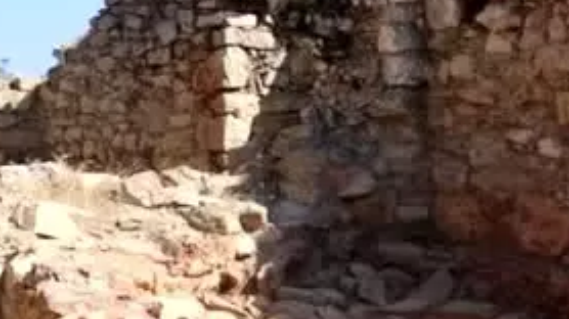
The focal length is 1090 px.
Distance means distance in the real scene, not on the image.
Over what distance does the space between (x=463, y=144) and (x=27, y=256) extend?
10.3 feet

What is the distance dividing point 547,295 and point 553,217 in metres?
0.50

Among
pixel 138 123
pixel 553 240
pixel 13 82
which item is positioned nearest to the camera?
pixel 553 240

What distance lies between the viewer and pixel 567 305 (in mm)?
6615

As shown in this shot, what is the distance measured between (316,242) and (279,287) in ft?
2.01

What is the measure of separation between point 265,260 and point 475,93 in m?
1.88

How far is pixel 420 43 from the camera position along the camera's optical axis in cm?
797

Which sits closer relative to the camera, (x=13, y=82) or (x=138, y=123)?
(x=138, y=123)

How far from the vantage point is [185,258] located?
262 inches

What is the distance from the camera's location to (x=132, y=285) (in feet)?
19.9

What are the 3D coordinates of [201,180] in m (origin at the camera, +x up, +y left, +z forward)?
(-0.15, 0.58, 7.76)

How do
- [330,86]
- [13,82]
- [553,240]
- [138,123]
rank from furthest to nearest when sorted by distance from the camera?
[13,82]
[138,123]
[330,86]
[553,240]

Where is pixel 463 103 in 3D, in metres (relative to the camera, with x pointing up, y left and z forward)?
(0.40, -1.27, 7.64)

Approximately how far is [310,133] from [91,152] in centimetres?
347

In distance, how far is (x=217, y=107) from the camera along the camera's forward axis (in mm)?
8615

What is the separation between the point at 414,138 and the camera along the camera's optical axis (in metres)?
8.02

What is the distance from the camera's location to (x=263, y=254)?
7118mm

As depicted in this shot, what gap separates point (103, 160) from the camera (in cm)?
1071

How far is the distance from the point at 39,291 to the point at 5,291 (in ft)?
2.33

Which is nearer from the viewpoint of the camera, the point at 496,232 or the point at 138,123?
the point at 496,232

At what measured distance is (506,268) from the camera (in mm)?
7143

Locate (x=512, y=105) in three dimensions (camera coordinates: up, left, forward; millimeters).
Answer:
(364, -1523, 7169)
